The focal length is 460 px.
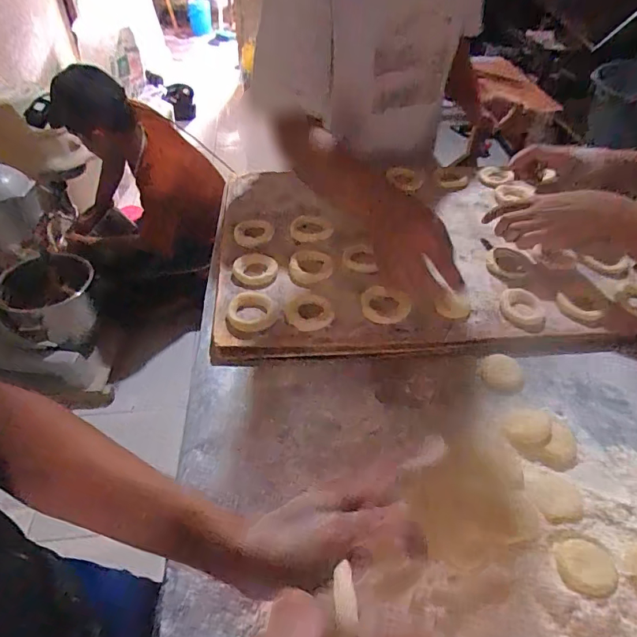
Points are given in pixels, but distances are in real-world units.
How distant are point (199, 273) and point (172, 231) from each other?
0.178m

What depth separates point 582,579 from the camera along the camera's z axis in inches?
15.32

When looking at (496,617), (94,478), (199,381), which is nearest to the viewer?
(94,478)

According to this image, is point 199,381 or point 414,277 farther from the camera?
point 414,277

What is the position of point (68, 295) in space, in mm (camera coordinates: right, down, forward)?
(-805, -75, 1481)

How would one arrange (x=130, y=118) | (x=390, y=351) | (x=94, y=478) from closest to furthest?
(x=94, y=478) < (x=390, y=351) < (x=130, y=118)

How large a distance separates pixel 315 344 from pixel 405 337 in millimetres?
117

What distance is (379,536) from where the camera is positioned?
0.979ft

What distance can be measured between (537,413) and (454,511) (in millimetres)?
174

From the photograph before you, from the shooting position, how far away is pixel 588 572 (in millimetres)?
393

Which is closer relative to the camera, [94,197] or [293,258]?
[293,258]

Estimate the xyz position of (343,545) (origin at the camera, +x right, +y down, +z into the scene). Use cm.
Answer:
(1.5, 14.1, 28.4)

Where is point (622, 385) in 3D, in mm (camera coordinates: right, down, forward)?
(369, 81, 558)

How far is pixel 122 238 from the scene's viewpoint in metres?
1.694

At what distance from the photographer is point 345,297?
0.614 meters

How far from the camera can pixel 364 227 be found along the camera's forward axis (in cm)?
67.1

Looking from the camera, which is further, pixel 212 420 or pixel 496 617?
pixel 212 420

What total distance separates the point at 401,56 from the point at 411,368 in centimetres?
53.5

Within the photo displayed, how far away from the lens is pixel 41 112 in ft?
4.179

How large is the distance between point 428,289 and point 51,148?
1345 millimetres

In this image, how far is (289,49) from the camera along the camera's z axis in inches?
39.65

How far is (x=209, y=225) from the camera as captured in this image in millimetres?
1594

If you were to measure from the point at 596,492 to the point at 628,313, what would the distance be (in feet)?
0.907
